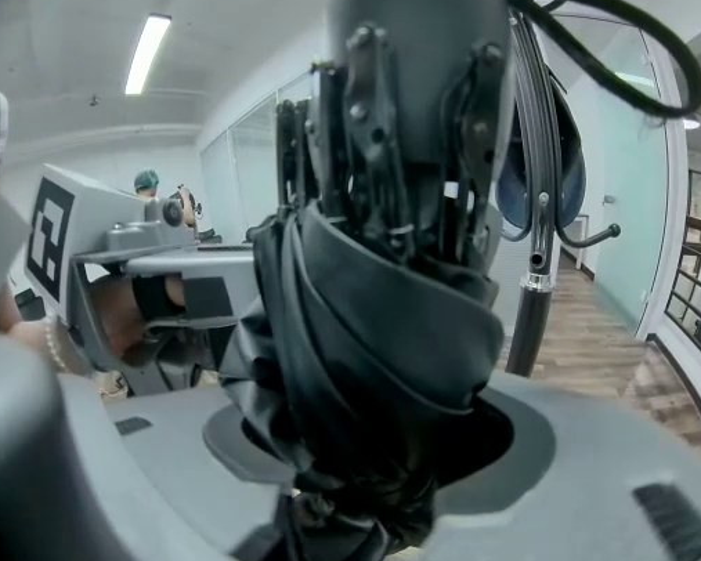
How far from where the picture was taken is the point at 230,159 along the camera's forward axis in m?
2.425

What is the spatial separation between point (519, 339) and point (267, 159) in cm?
260.6

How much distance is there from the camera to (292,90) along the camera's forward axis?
1538 mm

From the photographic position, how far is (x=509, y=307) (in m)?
1.313

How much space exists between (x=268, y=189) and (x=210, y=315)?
2.543 meters

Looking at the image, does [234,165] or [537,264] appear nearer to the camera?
[537,264]

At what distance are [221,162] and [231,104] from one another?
33.16 inches

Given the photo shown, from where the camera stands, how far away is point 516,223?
253 mm

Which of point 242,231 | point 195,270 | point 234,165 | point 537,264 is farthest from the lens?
point 242,231

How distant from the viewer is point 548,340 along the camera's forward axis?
114.0 centimetres

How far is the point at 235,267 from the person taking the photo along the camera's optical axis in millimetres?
91

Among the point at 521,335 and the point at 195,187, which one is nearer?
the point at 521,335

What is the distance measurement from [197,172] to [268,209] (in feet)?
6.551

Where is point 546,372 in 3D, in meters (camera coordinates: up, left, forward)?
(-0.619, -1.205, 0.937)

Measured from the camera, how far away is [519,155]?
0.749 ft

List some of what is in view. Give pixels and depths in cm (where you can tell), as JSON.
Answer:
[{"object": "umbrella", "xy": [387, 315]}, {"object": "pole", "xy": [537, 288], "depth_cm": 23.1}]

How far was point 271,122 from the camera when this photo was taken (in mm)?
1833

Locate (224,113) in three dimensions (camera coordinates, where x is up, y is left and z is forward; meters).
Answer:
(2.193, 1.786, 2.124)
